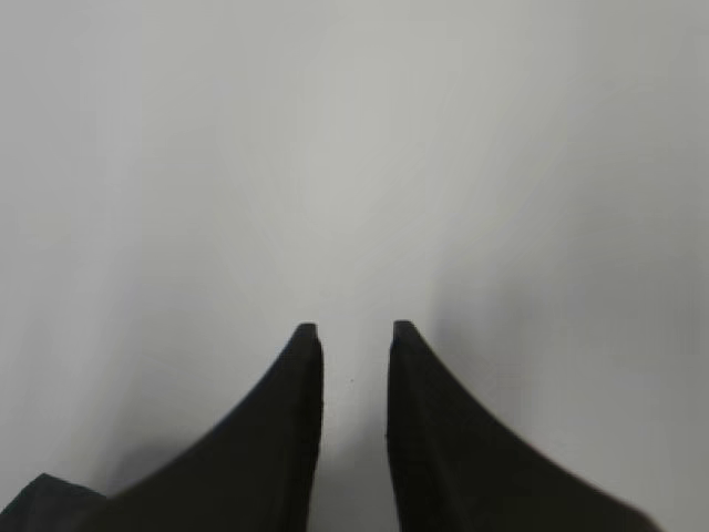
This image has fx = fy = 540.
- farther object (point <414, 49> | point <516, 370>): Point <414, 49>.
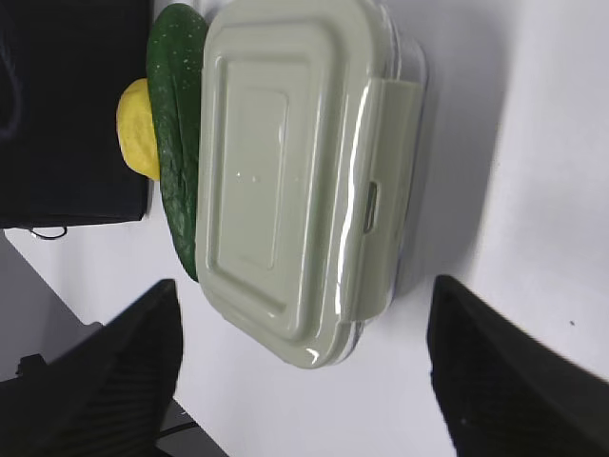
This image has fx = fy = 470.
- farther object (point <221, 69> | point <326, 379>): Point <326, 379>.
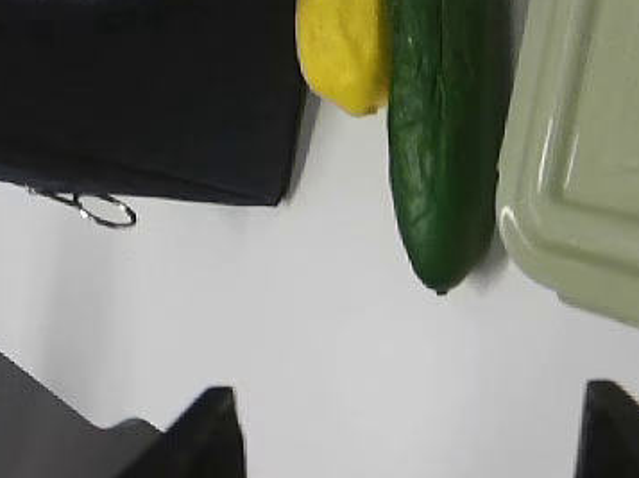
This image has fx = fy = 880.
- farther object (point <86, 22> | point <607, 452>): Point <86, 22>.
